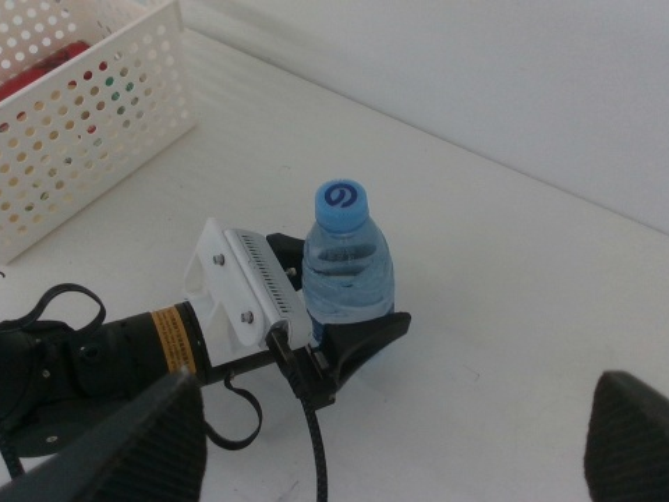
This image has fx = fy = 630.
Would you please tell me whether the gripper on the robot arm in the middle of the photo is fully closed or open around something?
Open, around a bottle
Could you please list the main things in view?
Robot arm with gripper, water bottle, perforated basket, cables
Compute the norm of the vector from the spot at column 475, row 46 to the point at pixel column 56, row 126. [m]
approx. 0.353 meters
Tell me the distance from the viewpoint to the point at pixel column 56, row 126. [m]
approx. 0.517 meters
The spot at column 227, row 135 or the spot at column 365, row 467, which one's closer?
the spot at column 365, row 467
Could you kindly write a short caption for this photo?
A black and white robot gripper holds a small blue-capped water bottle on a white surface near a perforated basket.
